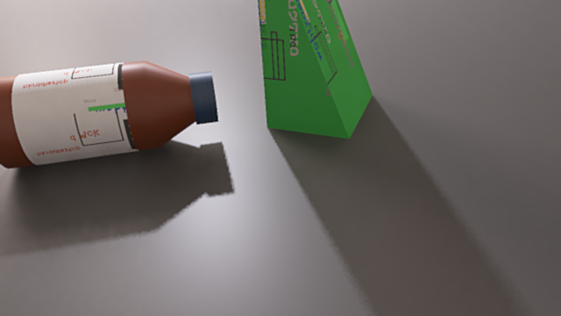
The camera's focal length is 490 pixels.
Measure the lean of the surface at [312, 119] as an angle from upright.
0°
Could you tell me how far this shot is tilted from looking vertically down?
59°
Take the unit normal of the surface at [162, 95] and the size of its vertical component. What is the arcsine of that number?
31°
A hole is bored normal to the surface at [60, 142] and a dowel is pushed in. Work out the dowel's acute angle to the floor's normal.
81°
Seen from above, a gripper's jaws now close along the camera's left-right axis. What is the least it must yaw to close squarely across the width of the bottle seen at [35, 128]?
80°
